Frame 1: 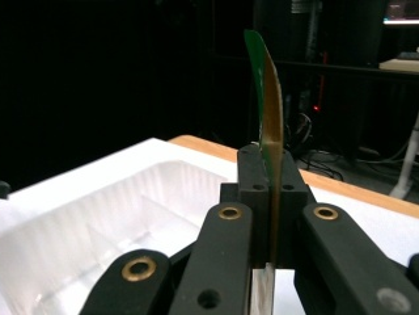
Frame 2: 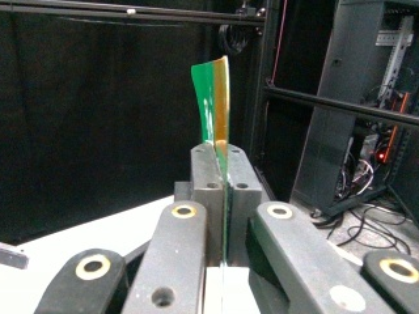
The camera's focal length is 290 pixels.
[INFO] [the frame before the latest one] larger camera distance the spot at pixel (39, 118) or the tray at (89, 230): spot at pixel (39, 118)
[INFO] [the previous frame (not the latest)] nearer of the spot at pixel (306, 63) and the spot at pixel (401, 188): spot at pixel (306, 63)
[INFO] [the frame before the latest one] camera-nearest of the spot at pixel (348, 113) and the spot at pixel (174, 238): spot at pixel (174, 238)
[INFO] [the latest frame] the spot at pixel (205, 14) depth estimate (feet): 3.7
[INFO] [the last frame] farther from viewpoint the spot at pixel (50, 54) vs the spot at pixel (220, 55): spot at pixel (220, 55)
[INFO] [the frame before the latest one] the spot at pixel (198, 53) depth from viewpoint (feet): 5.0
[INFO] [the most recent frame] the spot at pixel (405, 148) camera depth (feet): 5.8
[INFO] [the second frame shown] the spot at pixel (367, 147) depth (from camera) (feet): 5.8
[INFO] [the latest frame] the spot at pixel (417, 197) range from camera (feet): 5.2
